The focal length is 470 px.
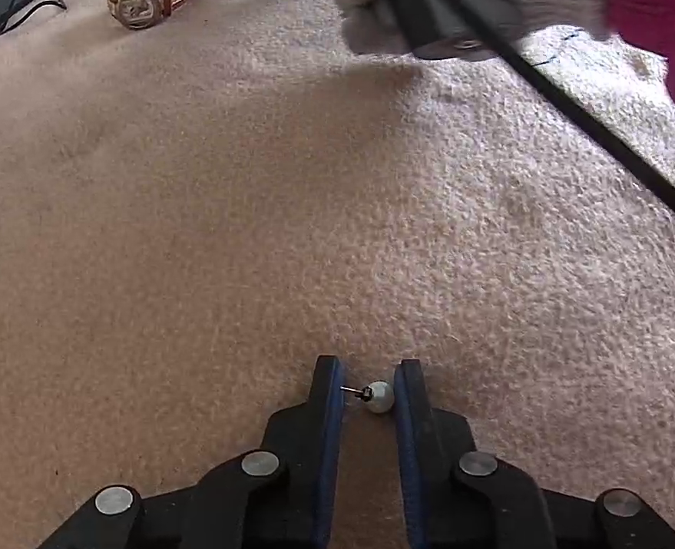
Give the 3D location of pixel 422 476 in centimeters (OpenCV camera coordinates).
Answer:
(1.4, 3.5, 7.6)

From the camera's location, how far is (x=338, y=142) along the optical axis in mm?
172

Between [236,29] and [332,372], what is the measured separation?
0.665ft

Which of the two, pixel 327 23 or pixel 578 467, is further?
pixel 327 23

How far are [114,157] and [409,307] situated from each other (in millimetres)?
127

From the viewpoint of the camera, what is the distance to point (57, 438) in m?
0.107

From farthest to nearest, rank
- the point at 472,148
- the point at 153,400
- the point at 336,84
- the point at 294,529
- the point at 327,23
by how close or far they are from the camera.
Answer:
the point at 327,23, the point at 336,84, the point at 472,148, the point at 153,400, the point at 294,529

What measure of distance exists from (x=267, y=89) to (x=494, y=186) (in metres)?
0.104

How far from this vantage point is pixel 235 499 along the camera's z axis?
0.225 feet

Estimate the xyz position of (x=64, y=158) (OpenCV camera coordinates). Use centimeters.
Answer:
(-11.5, -4.7, 17.0)

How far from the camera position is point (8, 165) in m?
0.170

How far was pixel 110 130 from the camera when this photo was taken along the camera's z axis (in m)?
0.179

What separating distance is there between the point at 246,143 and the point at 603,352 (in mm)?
143

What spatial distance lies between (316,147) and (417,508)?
0.437ft

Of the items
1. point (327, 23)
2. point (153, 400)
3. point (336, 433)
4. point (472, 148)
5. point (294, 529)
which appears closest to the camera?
point (294, 529)

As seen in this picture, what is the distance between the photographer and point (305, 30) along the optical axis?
0.226 metres

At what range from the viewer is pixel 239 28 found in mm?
228

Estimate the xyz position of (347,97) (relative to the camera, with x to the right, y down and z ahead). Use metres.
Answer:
(0.004, -0.074, 0.189)

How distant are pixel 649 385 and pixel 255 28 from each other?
244 millimetres

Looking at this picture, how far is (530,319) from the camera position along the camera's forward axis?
0.427 ft

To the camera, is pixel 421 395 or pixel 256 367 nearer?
pixel 421 395

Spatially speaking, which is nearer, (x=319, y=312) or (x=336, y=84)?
(x=319, y=312)

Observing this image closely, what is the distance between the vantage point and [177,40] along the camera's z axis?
0.224 meters
